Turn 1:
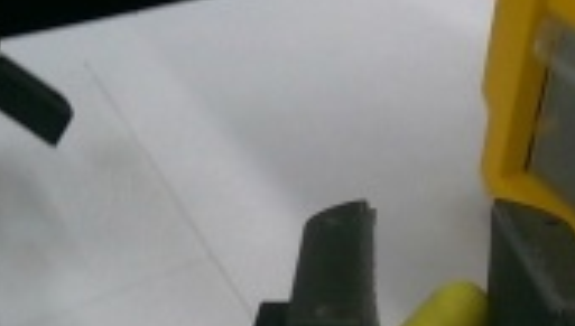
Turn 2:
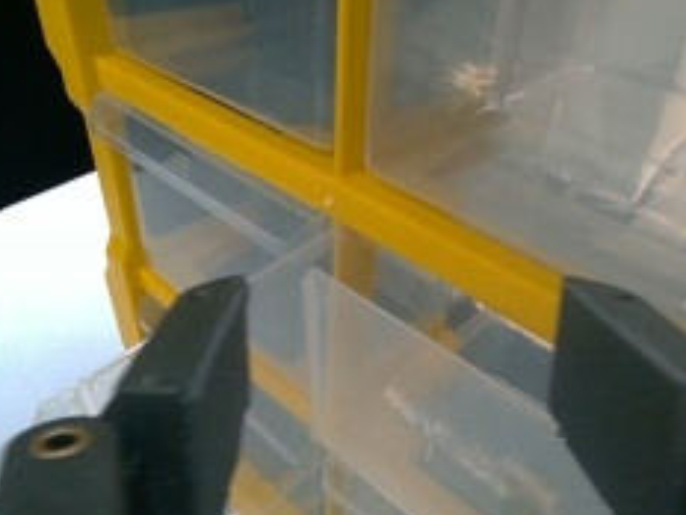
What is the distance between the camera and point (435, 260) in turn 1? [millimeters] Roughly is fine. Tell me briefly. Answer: Looks like 325 millimetres.
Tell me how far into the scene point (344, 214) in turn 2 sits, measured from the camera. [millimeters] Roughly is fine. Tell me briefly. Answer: 166 millimetres from the camera.
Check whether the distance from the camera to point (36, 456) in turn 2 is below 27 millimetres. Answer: no
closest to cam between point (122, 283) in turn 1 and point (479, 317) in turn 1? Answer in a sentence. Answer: Point (479, 317) in turn 1 is closer to the camera.
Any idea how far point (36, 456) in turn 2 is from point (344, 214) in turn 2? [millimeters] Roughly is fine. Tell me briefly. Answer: Approximately 111 millimetres.
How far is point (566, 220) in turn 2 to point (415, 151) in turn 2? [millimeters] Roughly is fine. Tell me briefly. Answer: Best guess: 38 millimetres.
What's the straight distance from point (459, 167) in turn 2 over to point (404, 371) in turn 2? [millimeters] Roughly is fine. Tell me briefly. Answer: Roughly 55 millimetres in a straight line.
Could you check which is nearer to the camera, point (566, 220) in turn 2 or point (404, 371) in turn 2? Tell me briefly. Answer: Point (566, 220) in turn 2, I think.
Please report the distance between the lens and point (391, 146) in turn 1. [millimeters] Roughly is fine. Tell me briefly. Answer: About 395 millimetres.
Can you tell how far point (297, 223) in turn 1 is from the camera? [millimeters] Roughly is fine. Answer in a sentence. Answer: I'd estimate 348 millimetres.
